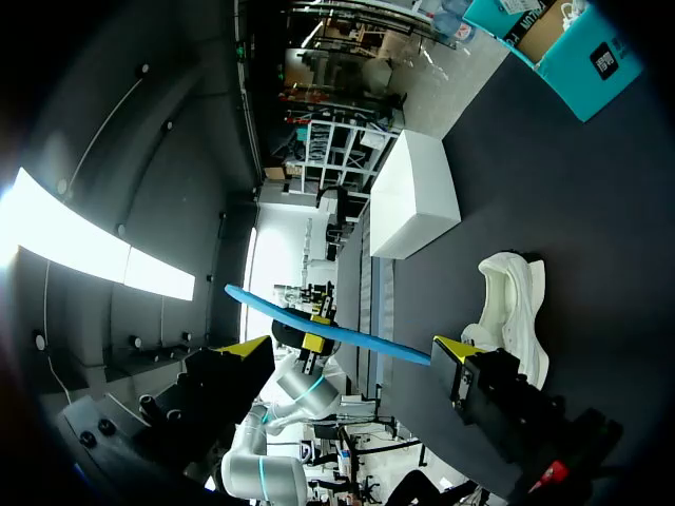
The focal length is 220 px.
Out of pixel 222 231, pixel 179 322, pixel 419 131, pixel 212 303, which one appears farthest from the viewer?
pixel 222 231

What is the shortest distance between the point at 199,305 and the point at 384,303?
4.264 meters

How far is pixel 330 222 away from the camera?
3.993 metres

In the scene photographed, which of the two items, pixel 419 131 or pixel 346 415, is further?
pixel 419 131

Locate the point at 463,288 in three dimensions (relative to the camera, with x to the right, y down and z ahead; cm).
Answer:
(27.5, 7.2, 50.4)

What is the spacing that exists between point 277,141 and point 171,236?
228.9 cm

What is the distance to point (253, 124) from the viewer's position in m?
3.395

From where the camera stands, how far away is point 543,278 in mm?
269

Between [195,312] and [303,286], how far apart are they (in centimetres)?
231.5

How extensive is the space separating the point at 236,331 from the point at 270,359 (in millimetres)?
5076

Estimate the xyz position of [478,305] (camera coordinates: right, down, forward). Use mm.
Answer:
(285, 105, 442)

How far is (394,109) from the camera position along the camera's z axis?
2937 millimetres

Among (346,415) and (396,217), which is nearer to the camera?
(396,217)

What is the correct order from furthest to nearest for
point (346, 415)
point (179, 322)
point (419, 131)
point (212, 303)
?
point (212, 303), point (179, 322), point (419, 131), point (346, 415)

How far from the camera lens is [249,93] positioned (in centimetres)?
272.2

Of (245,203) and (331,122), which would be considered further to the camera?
(245,203)

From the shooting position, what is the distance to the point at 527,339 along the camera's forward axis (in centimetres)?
24.0

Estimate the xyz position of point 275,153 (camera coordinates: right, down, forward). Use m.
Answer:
(-1.376, -1.884, 3.448)

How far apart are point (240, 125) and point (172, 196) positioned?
72.40 inches

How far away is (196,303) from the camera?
11.596 ft

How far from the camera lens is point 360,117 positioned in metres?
2.876

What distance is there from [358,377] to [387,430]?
892 mm

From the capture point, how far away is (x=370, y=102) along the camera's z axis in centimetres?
294.4
